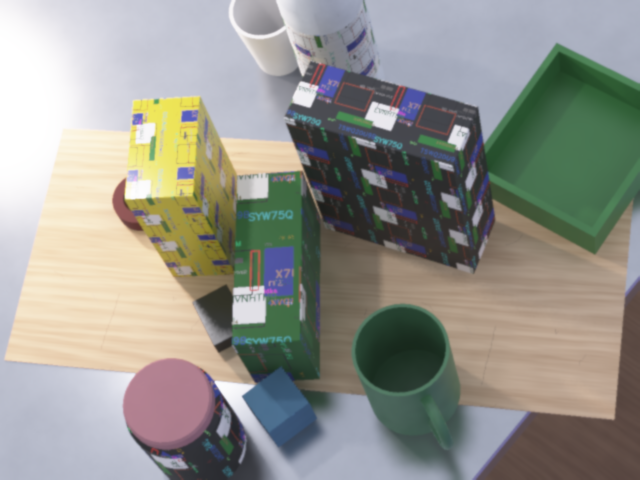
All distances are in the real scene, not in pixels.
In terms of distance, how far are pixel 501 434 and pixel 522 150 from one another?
27.6 cm

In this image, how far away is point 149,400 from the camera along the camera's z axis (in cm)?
128.6

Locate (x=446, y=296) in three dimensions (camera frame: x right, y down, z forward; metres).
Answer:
(0.114, 0.051, 1.417)

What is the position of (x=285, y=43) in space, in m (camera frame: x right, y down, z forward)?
(-0.033, -0.187, 1.489)

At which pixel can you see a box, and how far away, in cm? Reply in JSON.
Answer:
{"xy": [182, 186], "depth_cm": 131.9}

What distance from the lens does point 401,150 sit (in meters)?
1.25

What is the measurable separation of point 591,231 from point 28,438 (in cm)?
54.1

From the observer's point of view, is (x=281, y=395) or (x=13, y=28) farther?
(x=13, y=28)

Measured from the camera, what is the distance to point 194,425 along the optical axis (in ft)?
4.17

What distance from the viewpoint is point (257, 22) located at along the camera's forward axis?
153.4cm

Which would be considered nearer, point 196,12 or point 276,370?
point 276,370

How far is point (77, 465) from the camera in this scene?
1409 mm

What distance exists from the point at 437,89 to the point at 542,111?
0.10m

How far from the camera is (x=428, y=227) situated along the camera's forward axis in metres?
1.36

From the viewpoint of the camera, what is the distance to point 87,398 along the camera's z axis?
4.709 feet

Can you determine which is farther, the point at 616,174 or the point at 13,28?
the point at 13,28

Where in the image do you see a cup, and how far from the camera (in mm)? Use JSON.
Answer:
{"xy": [260, 23], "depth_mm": 1538}

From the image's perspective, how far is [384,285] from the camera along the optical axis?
1432mm

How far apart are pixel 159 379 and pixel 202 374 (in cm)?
3.6
